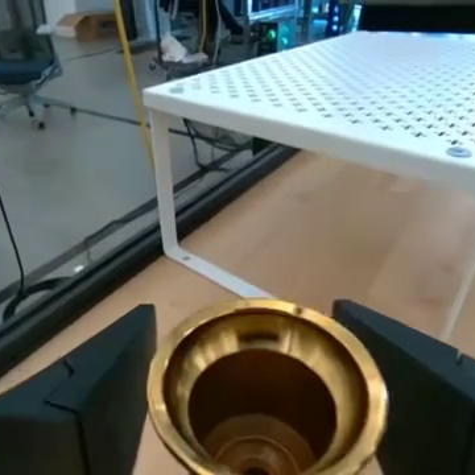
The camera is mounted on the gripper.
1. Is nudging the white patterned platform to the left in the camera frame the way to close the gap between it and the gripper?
yes
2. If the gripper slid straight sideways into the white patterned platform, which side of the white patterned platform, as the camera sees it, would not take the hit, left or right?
right
